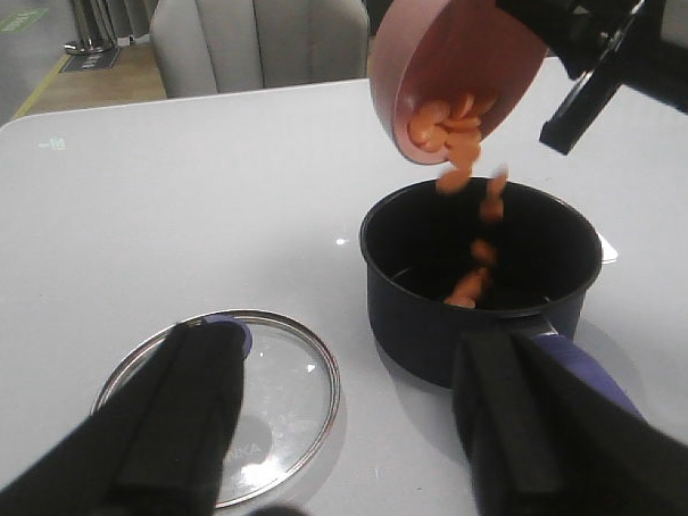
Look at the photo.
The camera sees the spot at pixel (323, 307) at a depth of 47 centimeters.
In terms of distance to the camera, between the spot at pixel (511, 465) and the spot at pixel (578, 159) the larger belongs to the spot at pixel (578, 159).
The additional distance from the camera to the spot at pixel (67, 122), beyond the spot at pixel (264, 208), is 19 centimeters.
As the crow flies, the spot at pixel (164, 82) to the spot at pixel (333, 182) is 71 centimeters.
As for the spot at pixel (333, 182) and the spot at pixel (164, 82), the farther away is the spot at pixel (164, 82).
